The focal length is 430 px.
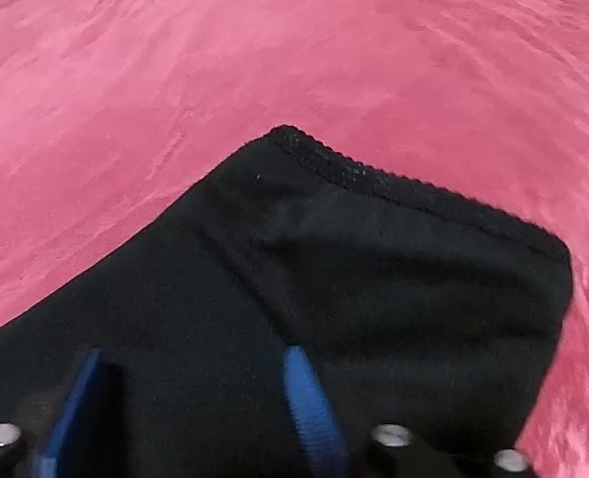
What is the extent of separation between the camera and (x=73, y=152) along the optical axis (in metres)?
0.24

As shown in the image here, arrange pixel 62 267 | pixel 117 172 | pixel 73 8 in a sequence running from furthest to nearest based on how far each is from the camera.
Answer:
pixel 73 8
pixel 117 172
pixel 62 267

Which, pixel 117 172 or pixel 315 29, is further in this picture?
pixel 315 29

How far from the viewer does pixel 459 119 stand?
0.23 m

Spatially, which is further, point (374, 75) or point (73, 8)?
point (73, 8)

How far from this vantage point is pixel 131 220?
0.640ft

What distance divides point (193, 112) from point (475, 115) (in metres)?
0.17

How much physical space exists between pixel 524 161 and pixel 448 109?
0.187 feet

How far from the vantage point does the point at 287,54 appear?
0.30 meters

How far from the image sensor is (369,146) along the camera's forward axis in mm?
217

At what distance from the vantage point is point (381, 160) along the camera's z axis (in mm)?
209

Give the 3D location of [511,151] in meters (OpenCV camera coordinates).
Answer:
(0.120, -0.046, 0.209)

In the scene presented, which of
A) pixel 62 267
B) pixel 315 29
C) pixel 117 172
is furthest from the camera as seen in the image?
pixel 315 29

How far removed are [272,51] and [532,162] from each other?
20.2 cm

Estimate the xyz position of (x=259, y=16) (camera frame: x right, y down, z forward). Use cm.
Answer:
(-2.4, -20.6, 36.0)

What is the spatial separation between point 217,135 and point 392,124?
3.89 inches

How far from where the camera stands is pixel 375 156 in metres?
0.21

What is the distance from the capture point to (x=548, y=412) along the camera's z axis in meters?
0.12

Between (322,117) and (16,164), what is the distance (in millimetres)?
203

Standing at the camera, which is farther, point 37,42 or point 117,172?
point 37,42

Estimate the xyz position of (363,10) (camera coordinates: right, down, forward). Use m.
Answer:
(0.073, -0.207, 0.353)

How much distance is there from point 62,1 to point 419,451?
31.09 inches

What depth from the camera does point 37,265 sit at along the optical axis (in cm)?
18.1
